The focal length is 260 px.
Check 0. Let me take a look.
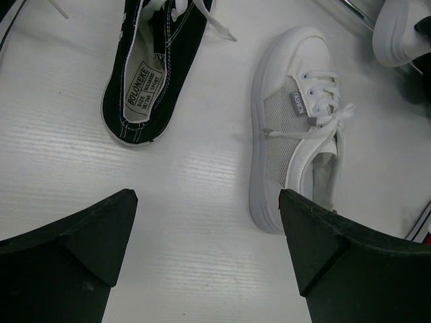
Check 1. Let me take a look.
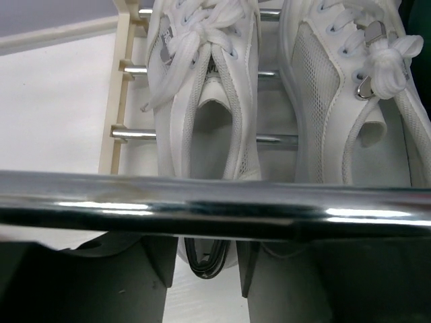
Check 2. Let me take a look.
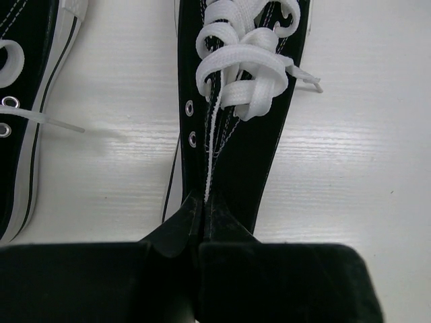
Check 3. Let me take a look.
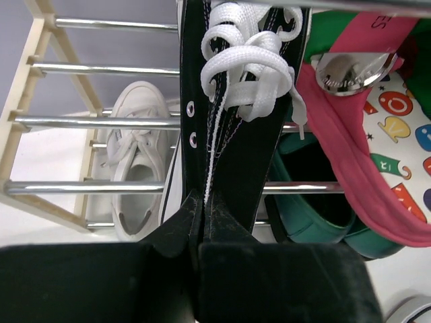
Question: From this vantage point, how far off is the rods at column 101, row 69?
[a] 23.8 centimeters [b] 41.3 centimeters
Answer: a

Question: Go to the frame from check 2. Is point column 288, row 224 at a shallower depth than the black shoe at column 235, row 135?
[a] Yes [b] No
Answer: b

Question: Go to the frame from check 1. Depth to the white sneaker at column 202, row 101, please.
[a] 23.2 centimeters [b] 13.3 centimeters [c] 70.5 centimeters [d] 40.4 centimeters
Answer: b

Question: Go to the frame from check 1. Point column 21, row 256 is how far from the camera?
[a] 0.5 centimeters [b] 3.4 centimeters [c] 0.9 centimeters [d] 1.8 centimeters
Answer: b

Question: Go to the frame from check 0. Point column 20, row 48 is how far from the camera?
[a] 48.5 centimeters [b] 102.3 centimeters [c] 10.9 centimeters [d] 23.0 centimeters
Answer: d

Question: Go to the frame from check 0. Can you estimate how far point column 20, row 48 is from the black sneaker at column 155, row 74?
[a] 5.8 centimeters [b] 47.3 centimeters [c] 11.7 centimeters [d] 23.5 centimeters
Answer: c

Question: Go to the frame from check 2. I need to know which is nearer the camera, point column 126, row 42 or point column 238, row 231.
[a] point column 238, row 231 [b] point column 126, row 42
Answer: a

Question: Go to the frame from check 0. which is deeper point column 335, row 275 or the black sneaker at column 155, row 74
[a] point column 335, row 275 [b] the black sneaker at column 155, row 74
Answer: b

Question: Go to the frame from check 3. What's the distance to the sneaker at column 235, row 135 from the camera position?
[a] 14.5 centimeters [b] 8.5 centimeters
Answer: a

